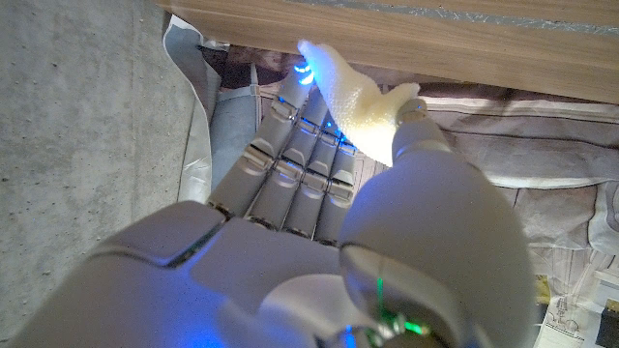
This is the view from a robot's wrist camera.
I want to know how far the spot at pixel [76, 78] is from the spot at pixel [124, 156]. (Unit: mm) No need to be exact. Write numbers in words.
one hundred forty-five millimetres
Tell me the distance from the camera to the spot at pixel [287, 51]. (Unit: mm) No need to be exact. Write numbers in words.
five hundred forty-five millimetres
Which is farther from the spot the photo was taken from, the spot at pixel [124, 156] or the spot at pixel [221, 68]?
the spot at pixel [221, 68]
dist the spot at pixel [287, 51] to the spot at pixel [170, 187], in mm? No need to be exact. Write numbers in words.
four hundred fifty-two millimetres
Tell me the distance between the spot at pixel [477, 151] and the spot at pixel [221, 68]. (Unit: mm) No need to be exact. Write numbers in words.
seven hundred twenty-seven millimetres
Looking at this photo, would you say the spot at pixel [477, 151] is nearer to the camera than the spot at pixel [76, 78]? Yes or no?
no
